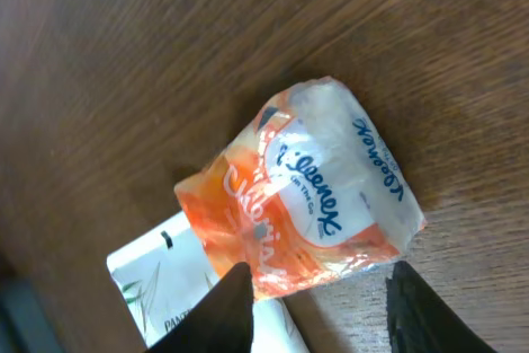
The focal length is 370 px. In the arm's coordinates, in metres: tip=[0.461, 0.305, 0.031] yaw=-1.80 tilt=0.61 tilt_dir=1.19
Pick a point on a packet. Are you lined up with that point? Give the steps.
Packet: pixel (299, 205)
Spot straight below the gripper: (328, 267)
Offset right in the image ≈ -0.012 m
Offset up in the image ≈ 0.015 m
Image right, in the arm's axes = (cos(yaw), sin(yaw)) = (cos(-1.80), sin(-1.80)) = (-0.227, -0.974)
Image up, in the arm's axes = (-sin(yaw), cos(yaw)) = (0.974, -0.227)
Move = offset right × image right + offset up × image up = -0.012 × (-0.227, -0.974) + 0.015 × (0.974, -0.227) = (0.017, 0.008) m
Target = tip + move = (0.461, 0.305) + (0.017, 0.008) = (0.478, 0.313) m
Length of the move = √(0.017² + 0.008²) = 0.019 m
Lined up (within 0.02 m)? 0.019 < 0.02, so yes
